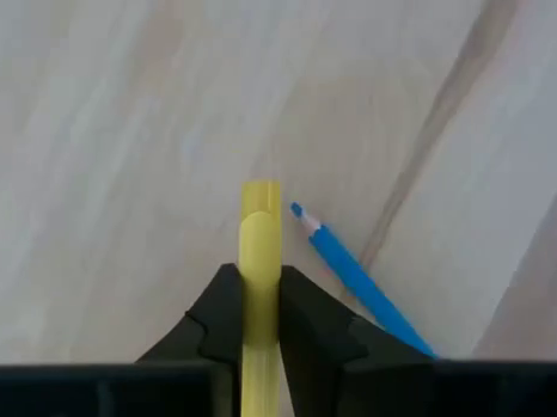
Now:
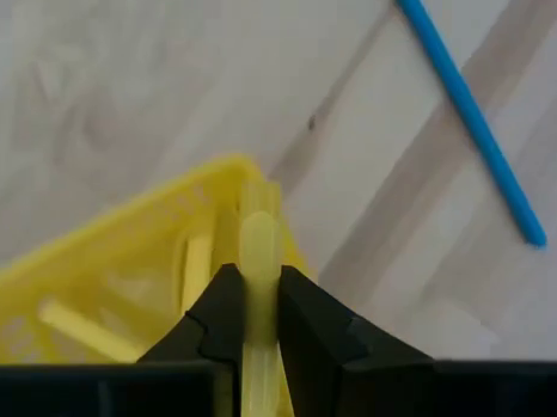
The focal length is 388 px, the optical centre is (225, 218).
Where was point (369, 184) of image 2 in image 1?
out of view
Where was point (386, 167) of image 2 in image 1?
out of view
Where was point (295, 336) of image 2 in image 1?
on the gripper
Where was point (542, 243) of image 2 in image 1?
out of view
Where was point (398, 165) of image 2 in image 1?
out of view
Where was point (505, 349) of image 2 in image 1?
out of view
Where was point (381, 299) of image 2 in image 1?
out of view
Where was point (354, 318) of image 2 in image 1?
on the gripper
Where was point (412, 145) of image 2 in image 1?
out of view
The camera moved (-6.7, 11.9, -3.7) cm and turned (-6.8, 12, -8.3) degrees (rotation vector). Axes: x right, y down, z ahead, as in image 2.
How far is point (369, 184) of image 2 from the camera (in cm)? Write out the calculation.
Match in image 1: out of view, so can't triangulate
Estimated depth ≈ 18.7 cm
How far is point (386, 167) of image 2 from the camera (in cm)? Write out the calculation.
Match in image 1: out of view, so can't triangulate
Estimated depth ≈ 18.7 cm
